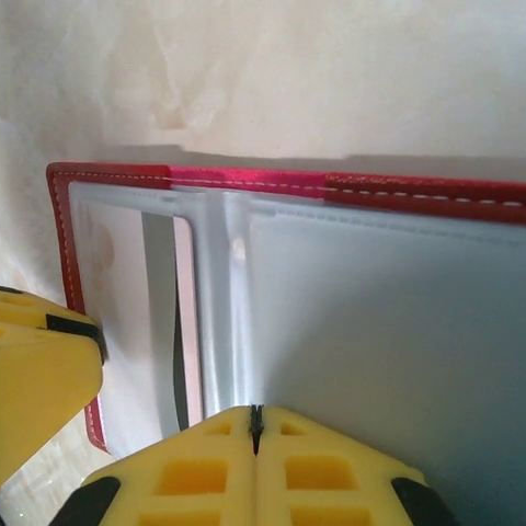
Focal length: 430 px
| the card holder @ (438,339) depth (from camera) (mm) | 64 |
| tool-frame planar gripper move to the card holder (mm) | 27 to the right; 35 up |
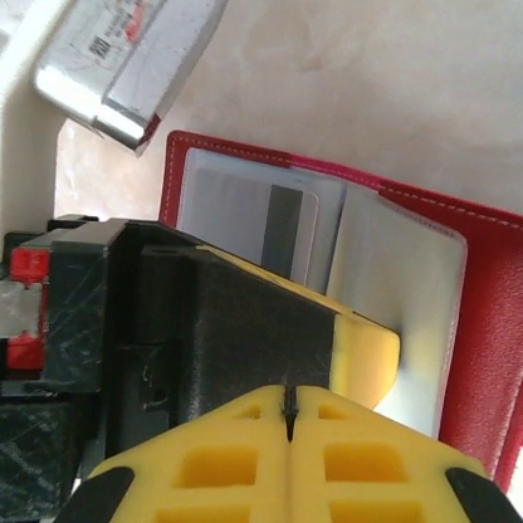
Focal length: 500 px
| the wallet depth (from camera) (mm) | 136 |
| tool-frame planar gripper move to the wallet (mm) | 48 to the right; 1 up |
